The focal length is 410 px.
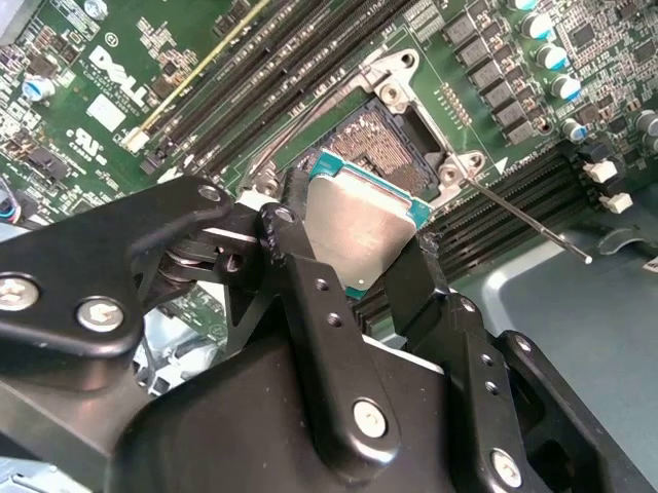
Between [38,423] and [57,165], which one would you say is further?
[57,165]

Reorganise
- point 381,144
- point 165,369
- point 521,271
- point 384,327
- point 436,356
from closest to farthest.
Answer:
point 436,356 < point 381,144 < point 521,271 < point 384,327 < point 165,369

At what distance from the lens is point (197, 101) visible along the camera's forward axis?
172 millimetres

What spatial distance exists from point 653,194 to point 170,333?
290 mm

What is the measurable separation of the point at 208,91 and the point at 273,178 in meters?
0.046

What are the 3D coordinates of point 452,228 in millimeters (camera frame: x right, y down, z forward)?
(64, -8, 209)

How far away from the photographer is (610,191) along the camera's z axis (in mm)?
176

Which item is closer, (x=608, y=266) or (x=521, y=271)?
(x=608, y=266)

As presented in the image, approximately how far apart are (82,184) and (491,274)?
218mm

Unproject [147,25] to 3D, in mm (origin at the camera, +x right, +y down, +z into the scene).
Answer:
(-71, -87, 160)

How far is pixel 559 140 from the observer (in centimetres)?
18.1

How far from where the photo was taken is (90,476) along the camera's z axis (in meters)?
0.056

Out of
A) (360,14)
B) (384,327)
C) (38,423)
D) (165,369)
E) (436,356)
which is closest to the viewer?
(38,423)

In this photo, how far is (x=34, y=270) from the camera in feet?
0.205

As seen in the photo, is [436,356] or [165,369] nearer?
[436,356]

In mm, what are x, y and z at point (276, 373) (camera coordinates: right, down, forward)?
(-9, 23, 71)

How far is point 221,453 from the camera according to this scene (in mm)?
55

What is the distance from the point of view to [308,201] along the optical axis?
0.444 ft

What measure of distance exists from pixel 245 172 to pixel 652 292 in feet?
0.600

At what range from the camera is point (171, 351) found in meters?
0.289

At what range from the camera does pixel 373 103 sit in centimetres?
17.0

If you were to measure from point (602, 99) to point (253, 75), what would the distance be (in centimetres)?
14.7

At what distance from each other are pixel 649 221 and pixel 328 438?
197mm
